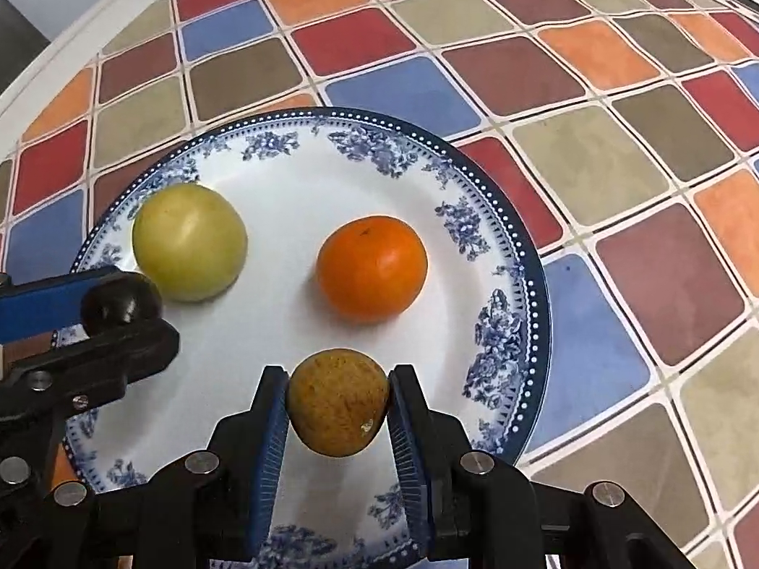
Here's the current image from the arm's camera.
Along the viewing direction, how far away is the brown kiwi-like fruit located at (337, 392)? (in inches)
That's 4.1 in.
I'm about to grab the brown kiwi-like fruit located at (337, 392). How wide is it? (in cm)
Probably around 2.5 cm.
